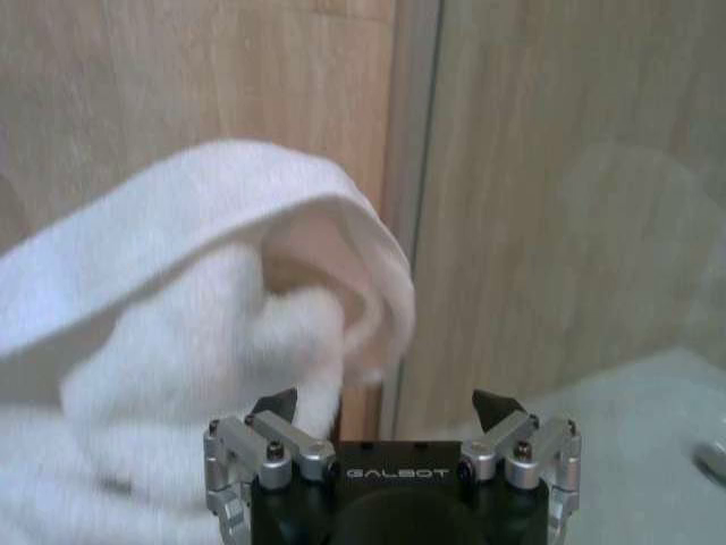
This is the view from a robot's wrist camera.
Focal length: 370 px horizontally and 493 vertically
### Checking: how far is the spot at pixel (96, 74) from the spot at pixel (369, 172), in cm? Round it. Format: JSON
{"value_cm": 25}

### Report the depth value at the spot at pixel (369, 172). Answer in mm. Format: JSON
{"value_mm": 399}

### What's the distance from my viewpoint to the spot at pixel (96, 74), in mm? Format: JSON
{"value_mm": 297}

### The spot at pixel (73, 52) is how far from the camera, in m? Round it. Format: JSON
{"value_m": 0.29}

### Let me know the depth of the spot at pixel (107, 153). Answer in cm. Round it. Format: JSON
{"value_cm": 32}

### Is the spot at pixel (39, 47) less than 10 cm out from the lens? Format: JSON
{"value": false}

